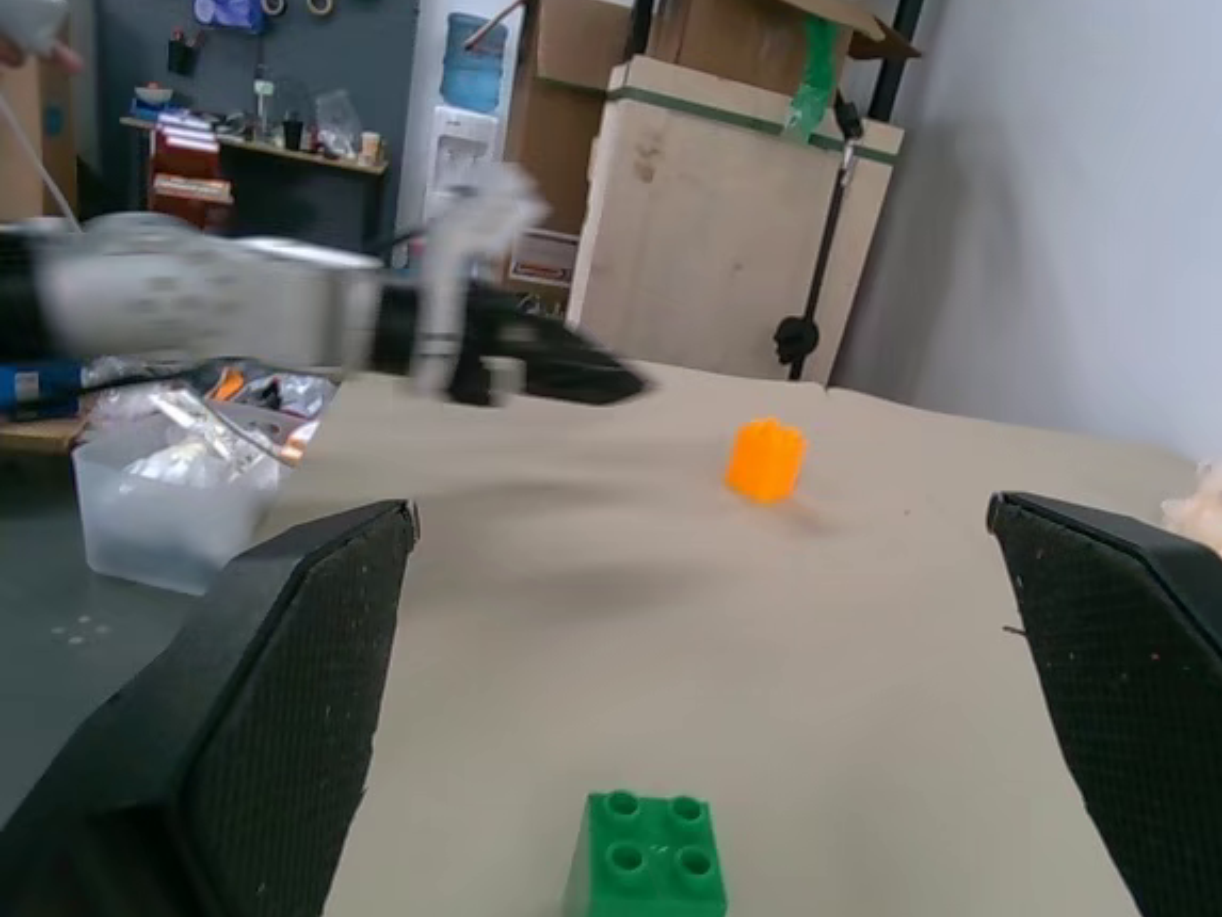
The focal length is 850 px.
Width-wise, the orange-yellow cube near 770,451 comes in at 4.2 cm.
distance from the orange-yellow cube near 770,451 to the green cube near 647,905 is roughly 34.0 cm
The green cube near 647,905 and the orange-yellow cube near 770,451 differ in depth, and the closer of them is the green cube.
